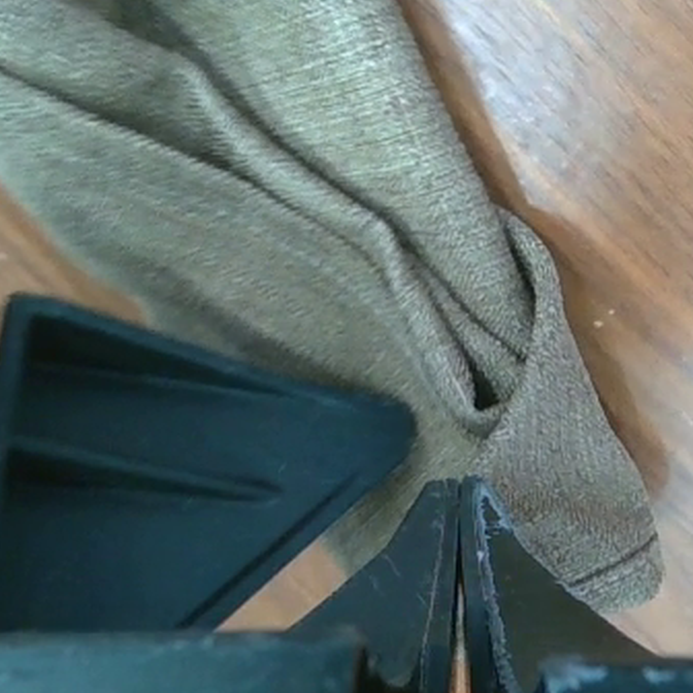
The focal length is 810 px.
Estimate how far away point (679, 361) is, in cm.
16.6
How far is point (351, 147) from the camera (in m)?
0.154
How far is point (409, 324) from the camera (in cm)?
16.2
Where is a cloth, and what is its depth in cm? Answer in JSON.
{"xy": [184, 71], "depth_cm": 14.7}
